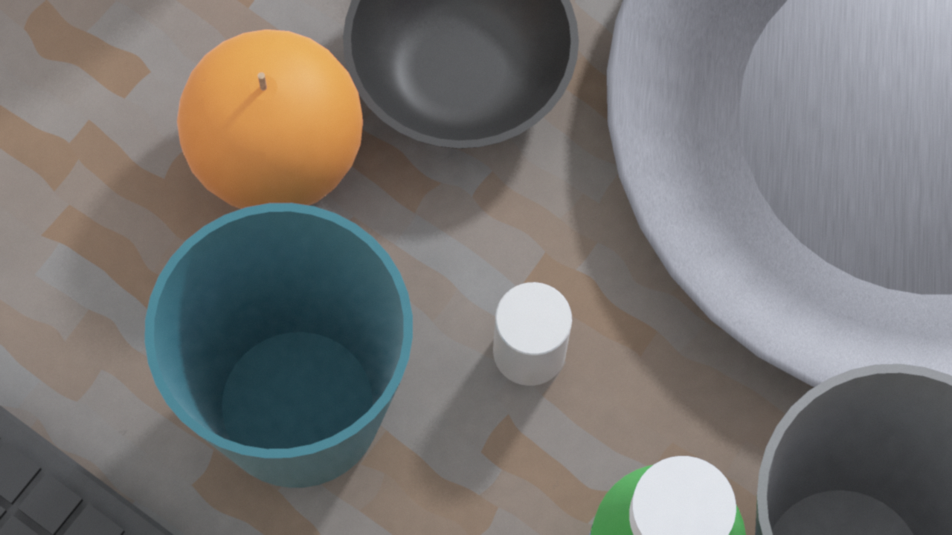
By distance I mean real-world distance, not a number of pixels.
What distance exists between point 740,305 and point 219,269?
19.1cm

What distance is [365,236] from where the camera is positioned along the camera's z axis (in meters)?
0.70

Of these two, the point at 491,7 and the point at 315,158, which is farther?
the point at 491,7

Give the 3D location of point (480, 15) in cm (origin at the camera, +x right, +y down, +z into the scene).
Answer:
(0.2, -9.8, 83.3)

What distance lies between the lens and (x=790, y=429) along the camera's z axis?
0.68m

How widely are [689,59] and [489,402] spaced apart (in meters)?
0.15

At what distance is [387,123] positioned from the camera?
0.79 meters

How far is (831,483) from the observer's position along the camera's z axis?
76.5 cm

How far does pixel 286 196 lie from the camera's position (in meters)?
0.77

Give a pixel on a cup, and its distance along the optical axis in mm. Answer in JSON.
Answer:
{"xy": [281, 339], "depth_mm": 788}

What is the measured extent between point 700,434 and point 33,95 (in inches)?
11.23

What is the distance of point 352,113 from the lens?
2.542 feet

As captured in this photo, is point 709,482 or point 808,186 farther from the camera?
point 808,186

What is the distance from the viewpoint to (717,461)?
30.68 inches

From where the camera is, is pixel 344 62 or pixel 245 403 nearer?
pixel 245 403

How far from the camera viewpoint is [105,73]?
827 millimetres

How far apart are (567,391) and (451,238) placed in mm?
74

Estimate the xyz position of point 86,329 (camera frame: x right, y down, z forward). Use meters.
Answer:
(-0.144, 0.023, 0.793)
